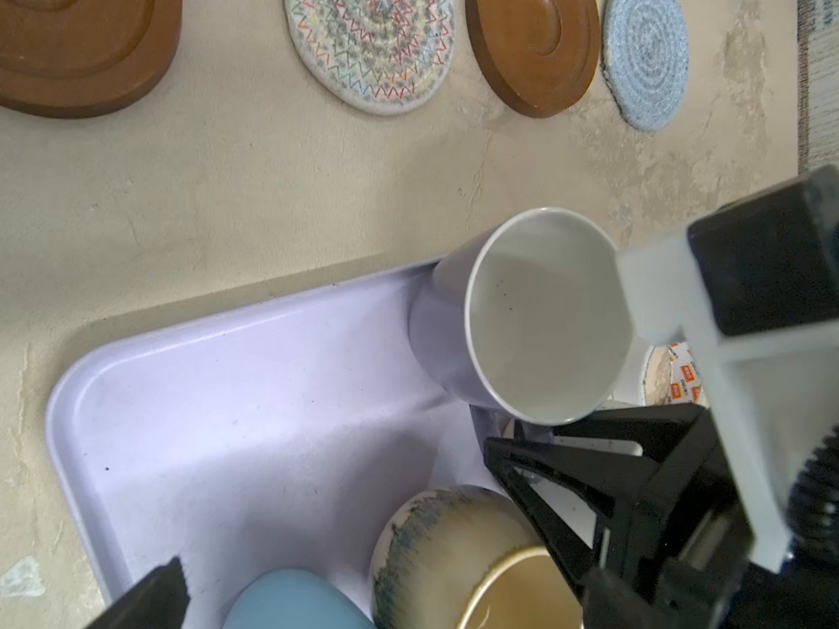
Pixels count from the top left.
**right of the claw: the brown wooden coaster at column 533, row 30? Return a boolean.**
true

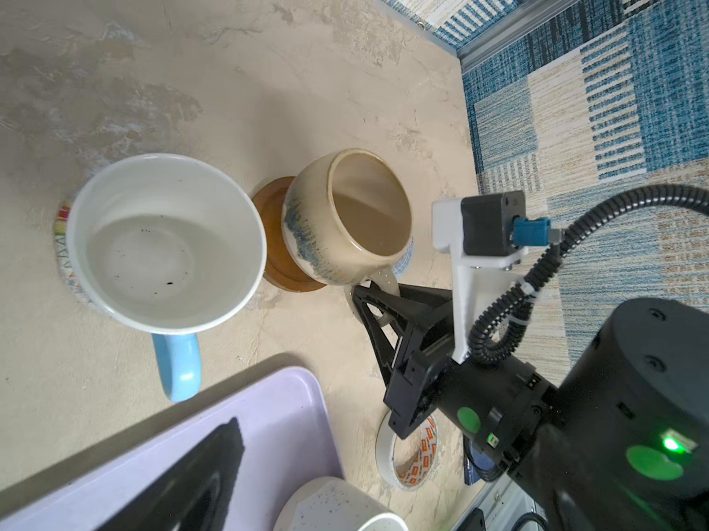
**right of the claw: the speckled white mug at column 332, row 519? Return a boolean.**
false

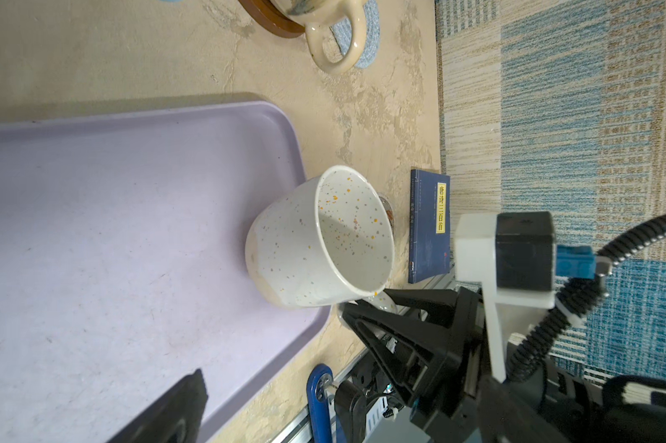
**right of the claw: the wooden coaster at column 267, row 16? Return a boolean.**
false

